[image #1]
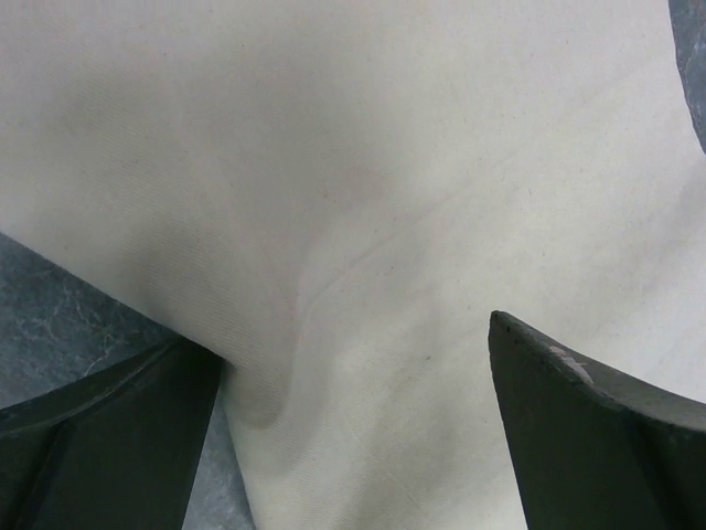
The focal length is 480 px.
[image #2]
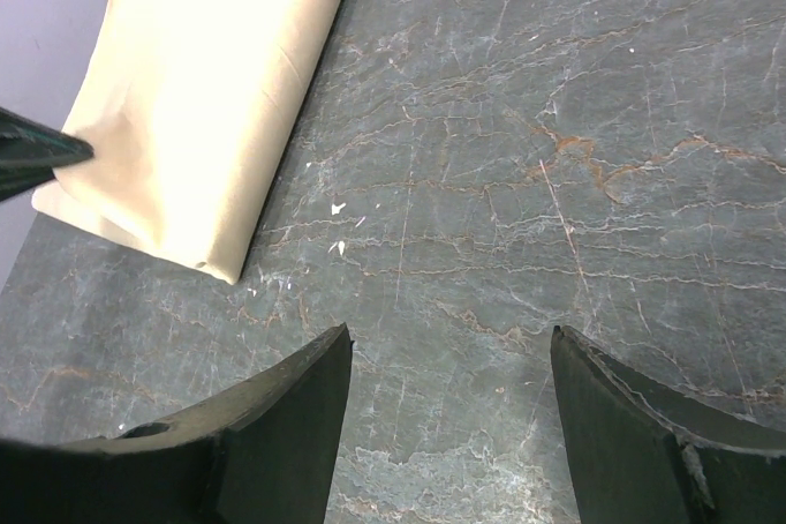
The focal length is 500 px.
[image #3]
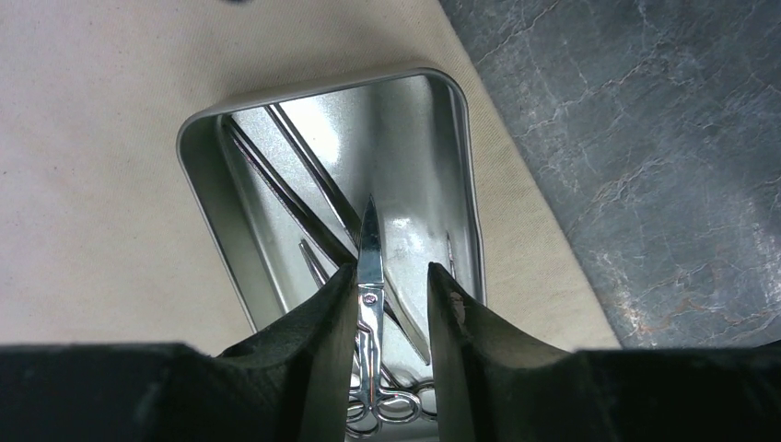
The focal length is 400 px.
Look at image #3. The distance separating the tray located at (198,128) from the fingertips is 8 centimetres.
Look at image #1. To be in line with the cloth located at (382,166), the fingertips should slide 1 centimetre right.
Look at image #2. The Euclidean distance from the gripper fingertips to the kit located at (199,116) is 26 centimetres.
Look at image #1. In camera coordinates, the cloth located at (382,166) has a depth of 16 centimetres.
